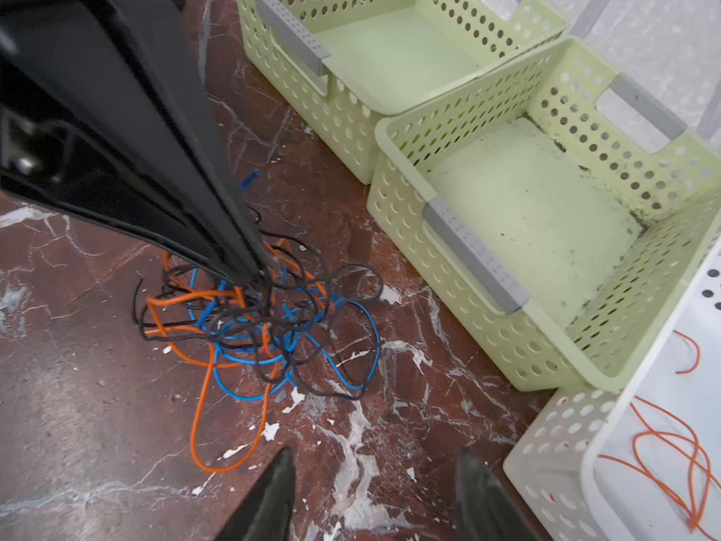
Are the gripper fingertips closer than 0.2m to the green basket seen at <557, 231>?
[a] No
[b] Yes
[a]

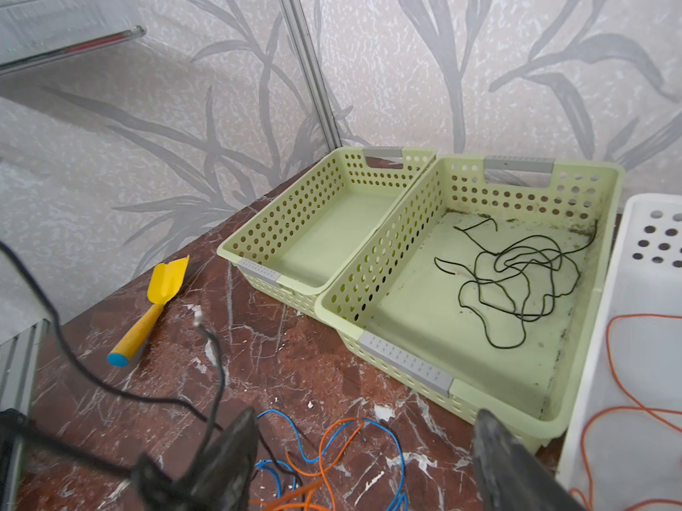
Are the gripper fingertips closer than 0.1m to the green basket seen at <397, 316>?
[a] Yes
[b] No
[b]

